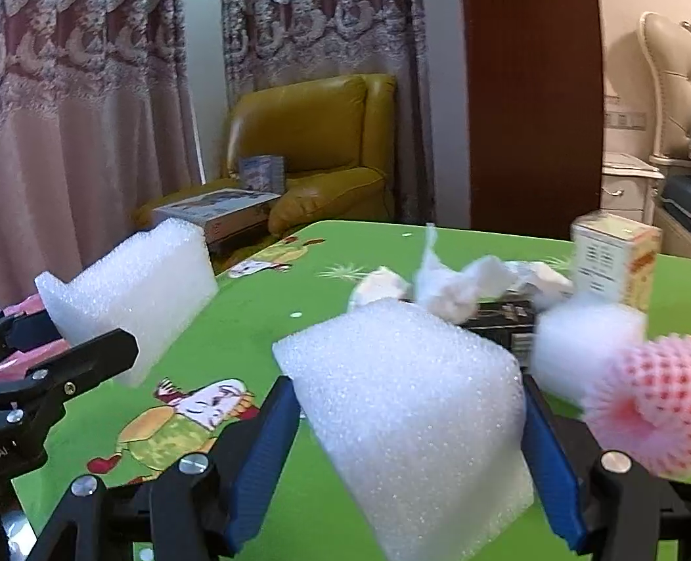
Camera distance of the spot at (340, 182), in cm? 125.9 cm.
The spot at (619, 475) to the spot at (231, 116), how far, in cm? 205.8 cm.
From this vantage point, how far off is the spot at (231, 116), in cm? 183.0 cm.
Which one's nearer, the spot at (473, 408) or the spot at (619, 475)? The spot at (619, 475).
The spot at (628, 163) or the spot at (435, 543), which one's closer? The spot at (435, 543).
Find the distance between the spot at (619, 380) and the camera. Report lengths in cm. 16.3 cm.
